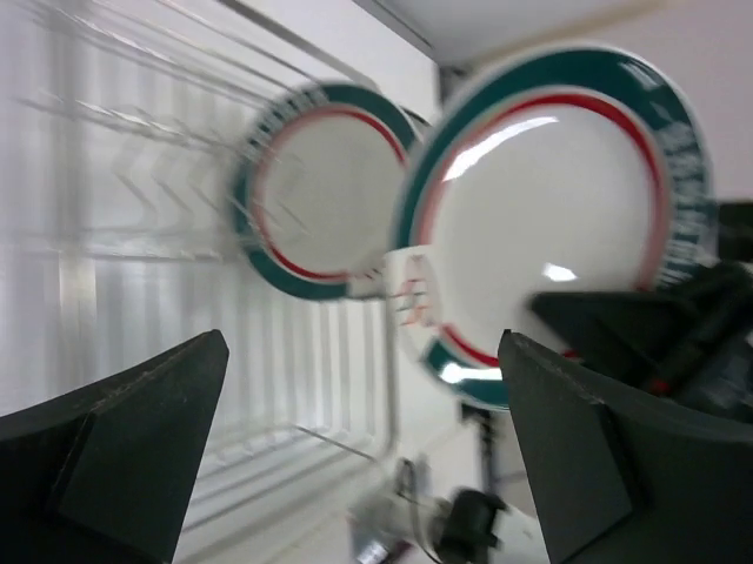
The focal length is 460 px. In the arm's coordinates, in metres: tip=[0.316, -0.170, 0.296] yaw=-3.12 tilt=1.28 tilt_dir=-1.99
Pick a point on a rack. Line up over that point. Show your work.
Rack: at (139, 94)
Going straight down, the gripper lands at: (18, 355)
Offset right in the picture ≈ 0.057 m
Offset up in the picture ≈ 0.220 m
Picture right, in the arm's axes = (cos(yaw), sin(yaw)) = (cos(-3.12), sin(-3.12)) = (-1.000, -0.022)
Picture up, in the arm's axes = (-sin(yaw), cos(yaw)) = (0.022, -1.000)
Move = offset right × picture right + offset up × picture up = 0.057 × (-1.000, -0.022) + 0.220 × (0.022, -1.000) = (-0.052, -0.221) m
Goal = tip + move = (0.316, -0.170) + (-0.052, -0.221) = (0.264, -0.391) m
Length of the move = √((-0.052)² + (-0.221)²) = 0.227 m
Lined up before the move (within 0.02 m)? 0.227 ≥ 0.02, so no
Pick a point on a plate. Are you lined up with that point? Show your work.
Plate: at (560, 176)
Going straight down, the gripper lands at: (18, 355)
Offset right in the picture ≈ 0.136 m
Offset up in the picture ≈ 0.095 m
Picture right, in the arm's axes = (cos(yaw), sin(yaw)) = (cos(-3.12), sin(-3.12)) = (-1.000, -0.022)
Picture up, in the arm's axes = (-sin(yaw), cos(yaw)) = (0.022, -1.000)
Move = offset right × picture right + offset up × picture up = 0.136 × (-1.000, -0.022) + 0.095 × (0.022, -1.000) = (-0.134, -0.098) m
Goal = tip + move = (0.316, -0.170) + (-0.134, -0.098) = (0.182, -0.268) m
Length of the move = √((-0.134)² + (-0.098)²) = 0.166 m
Lined up (within 0.02 m)? 0.166 ≥ 0.02, so no
